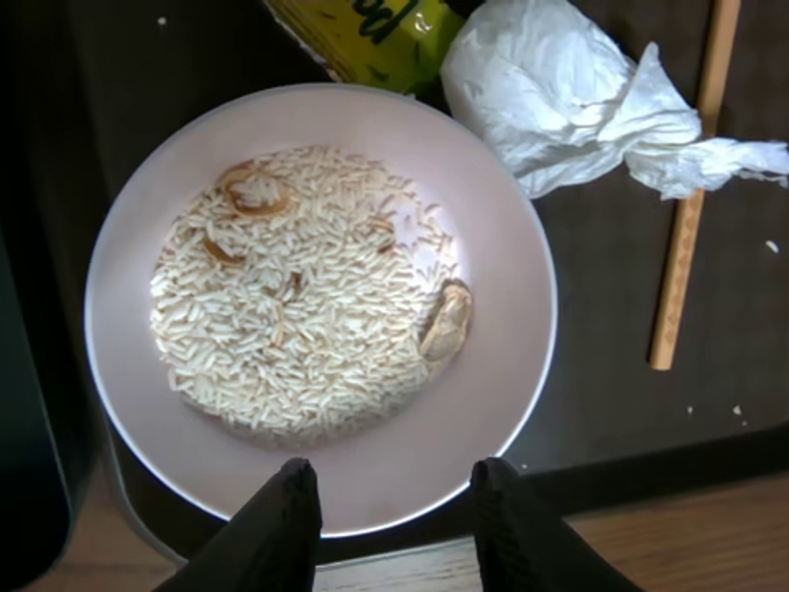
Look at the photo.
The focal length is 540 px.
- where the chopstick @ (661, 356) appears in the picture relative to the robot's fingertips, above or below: above
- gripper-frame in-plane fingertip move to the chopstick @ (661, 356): right by 4.0 inches, then down by 1.4 inches
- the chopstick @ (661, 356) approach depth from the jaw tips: 3.9 inches
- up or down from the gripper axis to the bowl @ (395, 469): down
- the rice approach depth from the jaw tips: 2.9 inches
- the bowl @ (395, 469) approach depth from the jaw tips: 2.3 inches
